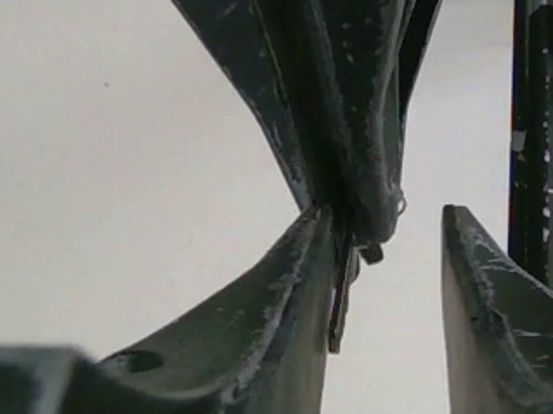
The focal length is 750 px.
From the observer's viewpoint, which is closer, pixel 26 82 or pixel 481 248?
pixel 481 248

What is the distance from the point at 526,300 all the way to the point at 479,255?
1.8 centimetres

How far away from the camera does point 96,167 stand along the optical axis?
0.39m

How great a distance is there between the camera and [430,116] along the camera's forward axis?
0.42m

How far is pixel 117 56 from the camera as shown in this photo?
0.39 m

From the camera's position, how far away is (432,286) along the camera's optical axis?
401 millimetres

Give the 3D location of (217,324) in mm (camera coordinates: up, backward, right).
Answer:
(-13, -90, -6)

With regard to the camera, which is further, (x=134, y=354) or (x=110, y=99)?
(x=110, y=99)

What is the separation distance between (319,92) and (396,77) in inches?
0.55

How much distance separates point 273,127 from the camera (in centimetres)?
13.2

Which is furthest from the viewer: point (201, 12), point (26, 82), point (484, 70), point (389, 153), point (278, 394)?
point (484, 70)

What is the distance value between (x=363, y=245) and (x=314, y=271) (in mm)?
50

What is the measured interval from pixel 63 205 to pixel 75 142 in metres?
0.03

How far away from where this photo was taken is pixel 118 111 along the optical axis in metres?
0.39

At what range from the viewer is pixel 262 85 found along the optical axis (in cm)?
12.3

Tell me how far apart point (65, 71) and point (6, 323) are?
0.12 meters

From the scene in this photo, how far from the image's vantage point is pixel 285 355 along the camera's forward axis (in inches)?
3.18

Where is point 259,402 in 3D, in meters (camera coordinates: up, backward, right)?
(-0.017, -0.067, -0.001)

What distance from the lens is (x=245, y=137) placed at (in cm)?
39.8

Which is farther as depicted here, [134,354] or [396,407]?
[396,407]

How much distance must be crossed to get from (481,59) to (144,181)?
0.20 meters

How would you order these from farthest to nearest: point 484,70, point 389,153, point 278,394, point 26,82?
point 484,70, point 26,82, point 389,153, point 278,394

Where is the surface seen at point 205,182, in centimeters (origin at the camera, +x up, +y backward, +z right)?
(1.3, -39.2, -3.4)
